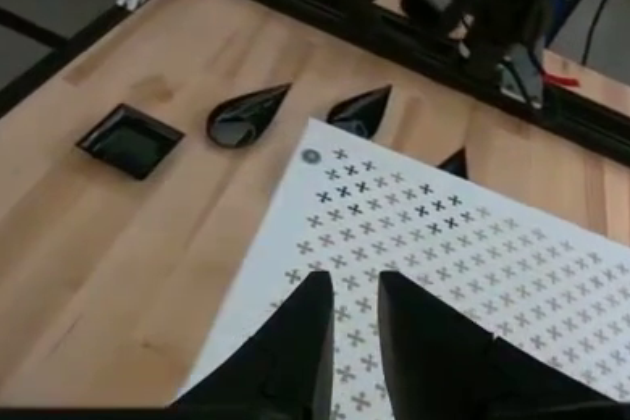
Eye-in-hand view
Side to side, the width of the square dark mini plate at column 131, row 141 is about 6.0 cm.
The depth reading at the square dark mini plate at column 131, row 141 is 42.7 cm.
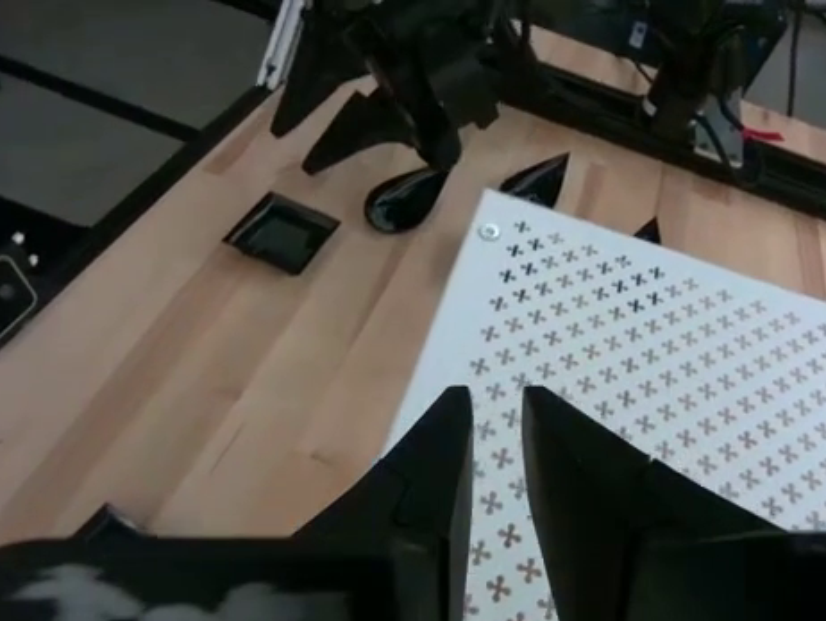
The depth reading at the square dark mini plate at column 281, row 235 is 42.6 cm.
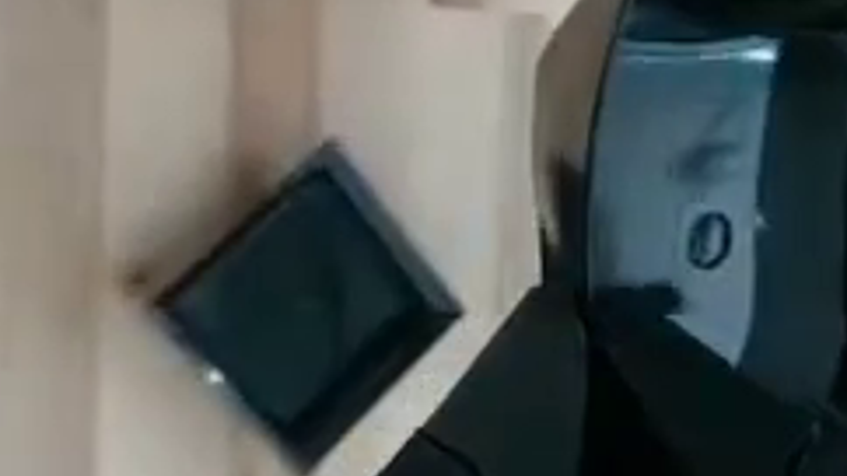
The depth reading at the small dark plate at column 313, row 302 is 29.8 cm.
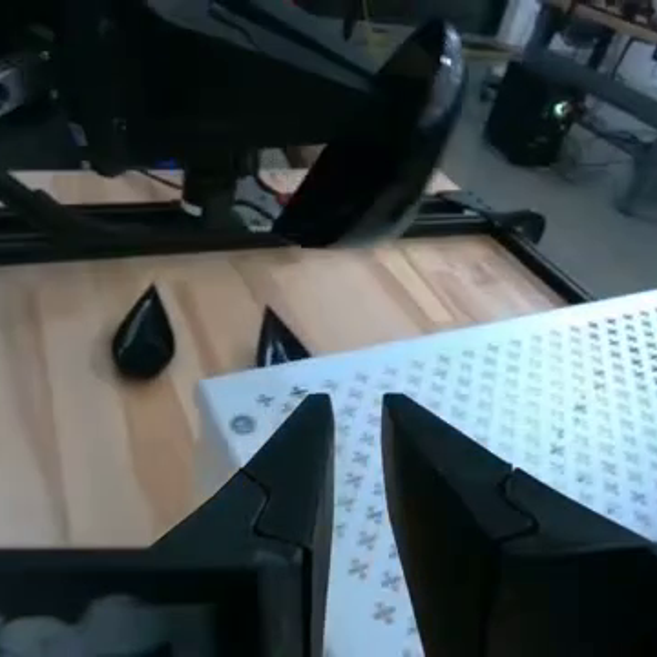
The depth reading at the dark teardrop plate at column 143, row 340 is 46.3 cm.
